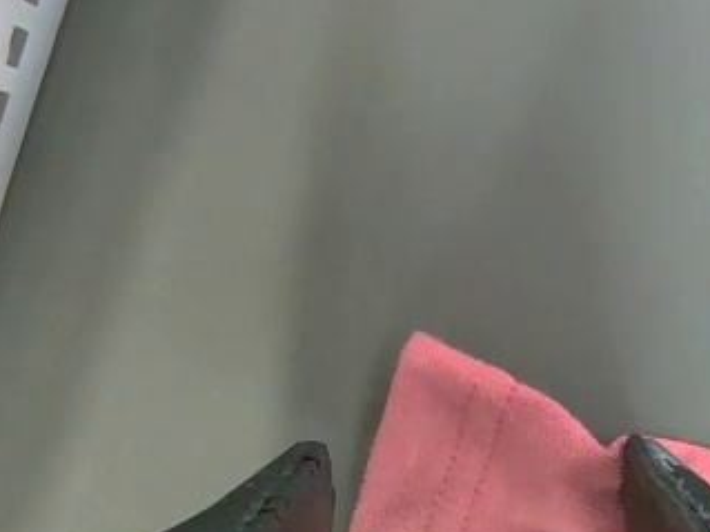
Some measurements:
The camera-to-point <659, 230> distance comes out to 14.4cm.
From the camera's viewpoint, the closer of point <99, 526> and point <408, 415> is point <408, 415>.
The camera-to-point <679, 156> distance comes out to 14.3cm.
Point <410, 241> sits 15.6cm from the camera.
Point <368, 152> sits 15.8cm from the camera.
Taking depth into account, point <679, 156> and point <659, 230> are 1.3cm apart.
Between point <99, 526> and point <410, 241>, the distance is 8.3cm.
